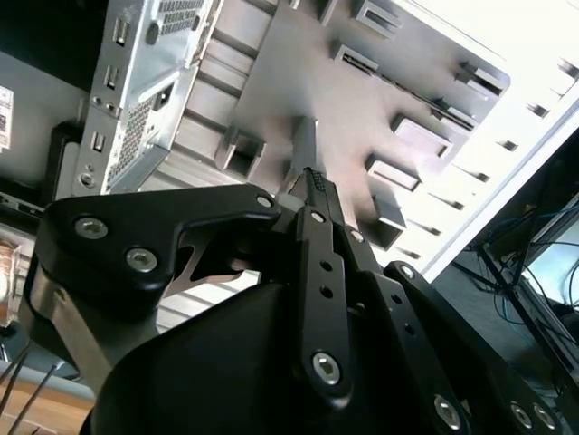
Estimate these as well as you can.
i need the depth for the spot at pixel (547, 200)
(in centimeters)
117.1 cm
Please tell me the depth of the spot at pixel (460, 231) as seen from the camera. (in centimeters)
42.1 cm
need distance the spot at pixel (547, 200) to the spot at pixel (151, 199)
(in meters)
1.400 m
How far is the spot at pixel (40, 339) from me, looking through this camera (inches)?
3.5 in
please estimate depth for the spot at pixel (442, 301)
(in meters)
0.112 m
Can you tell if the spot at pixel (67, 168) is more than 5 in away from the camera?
yes
